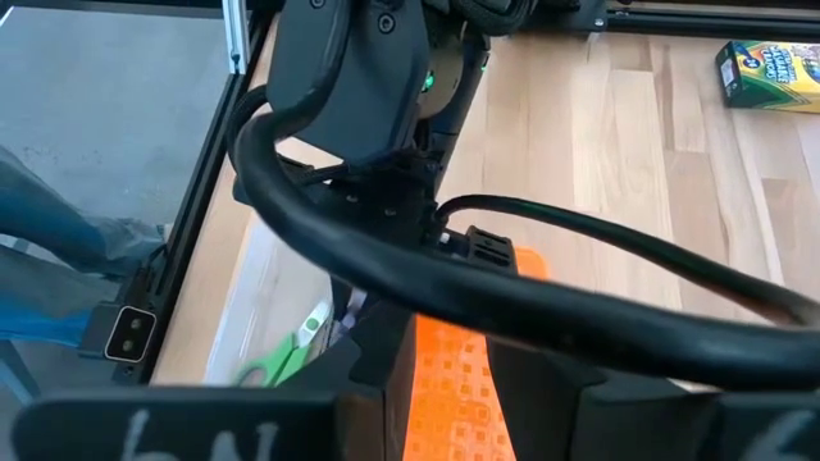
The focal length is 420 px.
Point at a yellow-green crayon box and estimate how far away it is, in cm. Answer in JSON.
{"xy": [773, 72], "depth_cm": 44.1}
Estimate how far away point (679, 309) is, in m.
0.380
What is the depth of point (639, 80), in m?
0.482
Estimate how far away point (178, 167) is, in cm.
140.2
